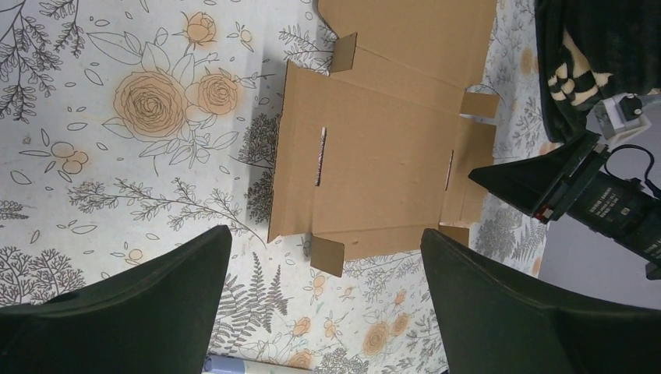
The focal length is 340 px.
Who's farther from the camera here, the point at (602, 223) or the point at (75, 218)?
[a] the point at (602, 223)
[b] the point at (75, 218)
[a]
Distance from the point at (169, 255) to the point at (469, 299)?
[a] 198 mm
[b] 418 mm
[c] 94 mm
[c]
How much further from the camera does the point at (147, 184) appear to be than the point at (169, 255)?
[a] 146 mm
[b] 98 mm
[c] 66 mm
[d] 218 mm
[b]
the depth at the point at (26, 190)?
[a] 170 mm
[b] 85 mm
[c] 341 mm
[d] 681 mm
[a]
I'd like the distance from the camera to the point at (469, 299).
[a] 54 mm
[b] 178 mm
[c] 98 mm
[c]
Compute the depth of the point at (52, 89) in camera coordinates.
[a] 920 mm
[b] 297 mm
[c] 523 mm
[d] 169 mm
[d]
